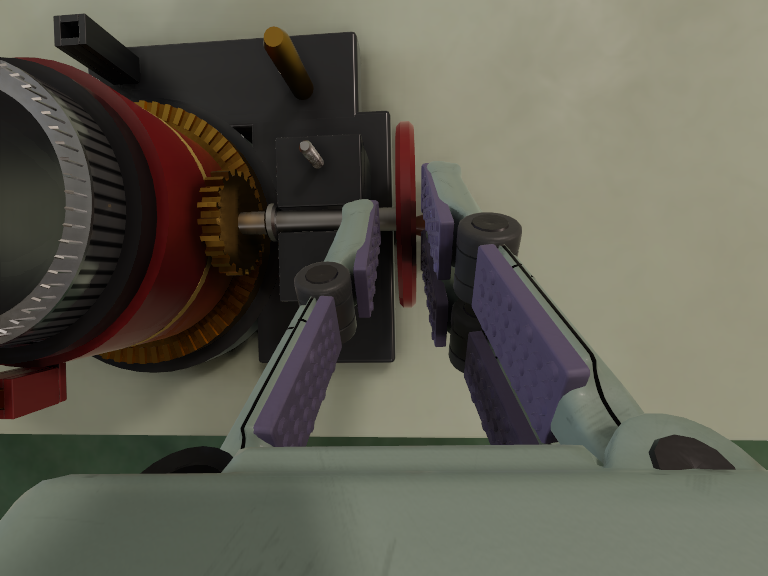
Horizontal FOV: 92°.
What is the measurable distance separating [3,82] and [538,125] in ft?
0.871

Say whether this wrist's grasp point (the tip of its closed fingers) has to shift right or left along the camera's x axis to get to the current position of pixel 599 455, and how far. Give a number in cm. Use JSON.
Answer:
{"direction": "right", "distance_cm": 2.2}

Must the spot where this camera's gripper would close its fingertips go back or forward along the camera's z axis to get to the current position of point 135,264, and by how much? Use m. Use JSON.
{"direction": "forward", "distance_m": 0.021}

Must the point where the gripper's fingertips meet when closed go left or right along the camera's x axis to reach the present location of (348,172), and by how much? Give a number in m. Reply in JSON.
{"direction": "left", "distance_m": 0.024}

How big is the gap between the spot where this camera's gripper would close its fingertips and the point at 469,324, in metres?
0.044

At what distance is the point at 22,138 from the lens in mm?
182

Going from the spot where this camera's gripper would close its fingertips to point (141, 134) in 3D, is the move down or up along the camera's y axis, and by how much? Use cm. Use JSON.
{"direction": "up", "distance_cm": 5.0}

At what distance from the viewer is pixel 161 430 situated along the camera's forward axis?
265 millimetres

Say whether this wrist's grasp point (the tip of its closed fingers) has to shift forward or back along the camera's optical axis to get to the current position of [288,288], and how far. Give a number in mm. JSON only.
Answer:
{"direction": "forward", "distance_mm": 59}

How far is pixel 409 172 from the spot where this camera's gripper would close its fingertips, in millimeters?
34

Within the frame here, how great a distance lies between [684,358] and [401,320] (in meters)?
0.185

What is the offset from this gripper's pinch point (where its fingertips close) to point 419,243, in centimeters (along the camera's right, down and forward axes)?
(1.8, -1.4, 12.0)

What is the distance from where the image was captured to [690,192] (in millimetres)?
237

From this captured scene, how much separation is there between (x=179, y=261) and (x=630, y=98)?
285mm

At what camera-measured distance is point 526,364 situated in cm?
6.4

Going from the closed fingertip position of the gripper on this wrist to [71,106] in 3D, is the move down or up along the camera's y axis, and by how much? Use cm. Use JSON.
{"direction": "up", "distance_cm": 5.3}

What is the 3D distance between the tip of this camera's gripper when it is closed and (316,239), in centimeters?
7.1

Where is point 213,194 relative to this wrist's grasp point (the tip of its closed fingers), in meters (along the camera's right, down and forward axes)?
(-0.086, -0.028, 0.043)

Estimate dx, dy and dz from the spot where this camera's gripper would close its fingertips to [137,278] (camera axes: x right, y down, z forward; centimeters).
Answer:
(-11.0, 1.2, 2.6)

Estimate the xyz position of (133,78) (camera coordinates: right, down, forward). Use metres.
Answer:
(-0.159, -0.133, 0.234)
